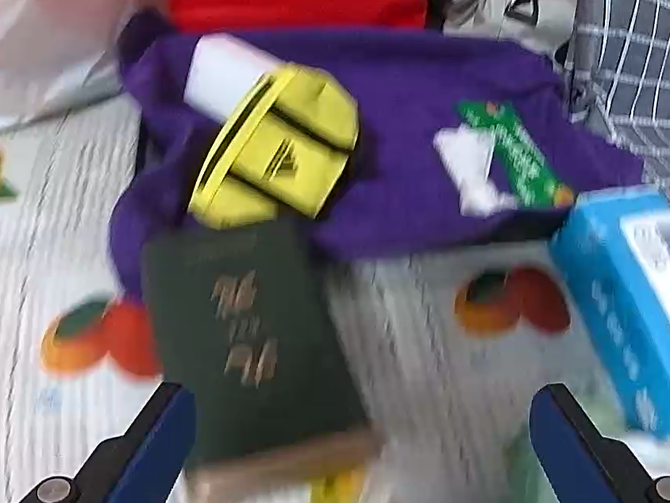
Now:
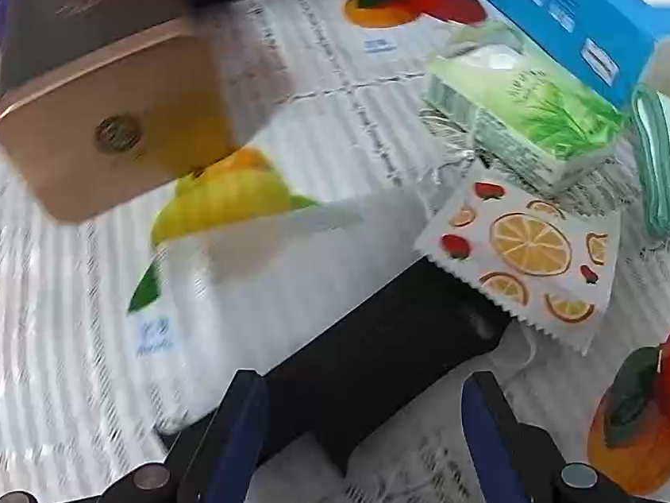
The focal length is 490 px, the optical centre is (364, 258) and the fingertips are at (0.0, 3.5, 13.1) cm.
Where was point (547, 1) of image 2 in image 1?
[623, 344]
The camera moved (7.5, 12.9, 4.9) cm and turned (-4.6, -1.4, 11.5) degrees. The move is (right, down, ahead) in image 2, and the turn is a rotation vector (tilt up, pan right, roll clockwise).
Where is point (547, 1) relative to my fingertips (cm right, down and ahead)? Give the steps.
In image 1: (623, 344)
Lens distortion: too large to triangulate
Depth by eye ≈ 21.2 cm
Right of the camera ≈ 9.3 cm
Down from the camera ≈ -13.1 cm
Offset = (right, down, depth) - fingertips = (9.3, -13.1, 21.2) - (0.0, 3.5, 13.1) = (9.3, -16.6, 8.1) cm
Would closing now pinch that exact spot? no
